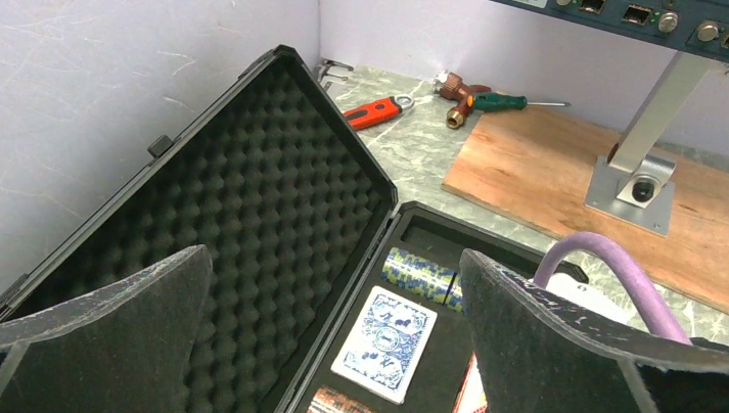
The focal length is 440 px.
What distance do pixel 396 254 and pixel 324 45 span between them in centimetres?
45.8

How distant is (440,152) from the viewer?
62.8cm

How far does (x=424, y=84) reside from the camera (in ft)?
2.36

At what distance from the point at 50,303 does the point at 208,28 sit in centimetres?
29.6

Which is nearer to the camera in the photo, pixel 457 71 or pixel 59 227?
pixel 59 227

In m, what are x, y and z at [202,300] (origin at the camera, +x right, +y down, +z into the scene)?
(-0.054, 0.031, 0.145)

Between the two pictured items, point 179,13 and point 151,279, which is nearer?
point 151,279

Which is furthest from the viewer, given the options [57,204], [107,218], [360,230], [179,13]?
[360,230]

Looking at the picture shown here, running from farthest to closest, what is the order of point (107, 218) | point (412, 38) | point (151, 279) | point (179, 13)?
point (412, 38)
point (179, 13)
point (107, 218)
point (151, 279)

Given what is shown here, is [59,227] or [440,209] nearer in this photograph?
[59,227]

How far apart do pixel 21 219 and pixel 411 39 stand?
0.57 metres

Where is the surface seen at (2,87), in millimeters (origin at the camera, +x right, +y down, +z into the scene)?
(-226, -74, 266)

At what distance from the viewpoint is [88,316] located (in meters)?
0.08

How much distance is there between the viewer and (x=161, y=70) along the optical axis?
15.41 inches

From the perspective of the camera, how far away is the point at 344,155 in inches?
18.80

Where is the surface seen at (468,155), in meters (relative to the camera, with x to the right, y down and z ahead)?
(0.143, -0.070, 0.610)

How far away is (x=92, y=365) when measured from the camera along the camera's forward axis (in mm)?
82

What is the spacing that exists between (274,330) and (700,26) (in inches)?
15.29

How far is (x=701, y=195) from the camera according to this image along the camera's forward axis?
0.58m

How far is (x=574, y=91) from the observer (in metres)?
0.66

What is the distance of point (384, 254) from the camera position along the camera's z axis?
460 mm

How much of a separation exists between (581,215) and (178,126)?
1.582 ft

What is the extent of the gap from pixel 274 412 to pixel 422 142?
16.26 inches
